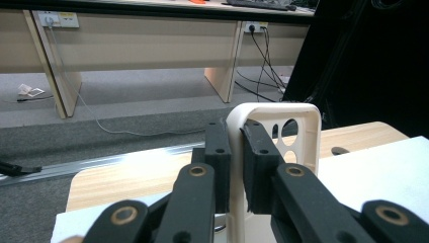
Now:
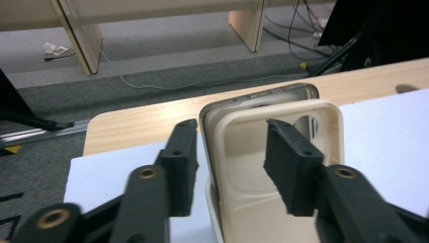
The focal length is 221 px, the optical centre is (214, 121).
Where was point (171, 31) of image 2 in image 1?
[150, 80]
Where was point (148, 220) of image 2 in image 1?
on the gripper
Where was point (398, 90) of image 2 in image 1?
[333, 152]
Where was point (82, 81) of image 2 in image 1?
[55, 124]
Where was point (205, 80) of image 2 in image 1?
[181, 127]
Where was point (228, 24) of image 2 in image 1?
[203, 76]
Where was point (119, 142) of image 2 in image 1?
[101, 197]
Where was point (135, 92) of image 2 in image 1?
[110, 137]
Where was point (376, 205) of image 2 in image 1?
on the gripper
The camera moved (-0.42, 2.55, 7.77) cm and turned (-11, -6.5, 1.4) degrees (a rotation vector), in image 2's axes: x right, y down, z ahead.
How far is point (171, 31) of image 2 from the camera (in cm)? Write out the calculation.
In image 1: (150, 80)
Lens distortion: small
Corrected for the turn = (150, 80) rotated by (11, 6.5, -1.4) degrees = (172, 37)
Parallax in y = 37 - 31 = 6 px, too small to triangulate
Depth ≈ 199.9 cm
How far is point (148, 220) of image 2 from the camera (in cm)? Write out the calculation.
In image 1: it moves with the camera, so can't triangulate
Depth ≈ 5.2 cm
